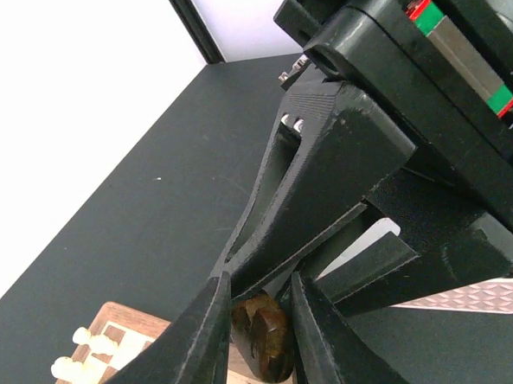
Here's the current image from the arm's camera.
The pale tray @ (474, 296), relative to the gripper: left side or right side?
Answer: Right.
What forward distance along the tool axis separates the fingertips from the pale tray @ (474, 296)?
Answer: 94 mm.
State the up/down offset of the pale tray @ (474, 296) from the gripper's pointing line in the end effector's frame.
Answer: 92 mm down.
